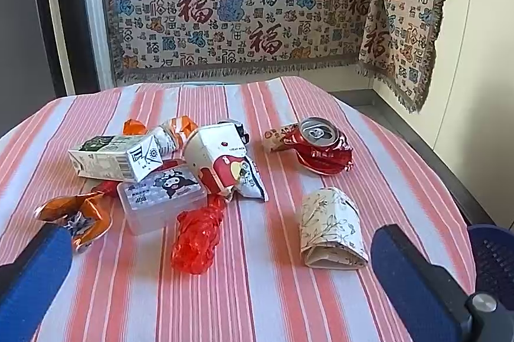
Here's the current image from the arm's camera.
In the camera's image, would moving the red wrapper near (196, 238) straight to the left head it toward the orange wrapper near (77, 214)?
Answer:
Yes.
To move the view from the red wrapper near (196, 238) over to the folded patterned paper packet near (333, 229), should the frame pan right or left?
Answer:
Right.
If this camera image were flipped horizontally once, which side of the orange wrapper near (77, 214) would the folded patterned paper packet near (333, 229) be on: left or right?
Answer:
Left.
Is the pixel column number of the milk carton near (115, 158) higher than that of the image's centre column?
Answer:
No.
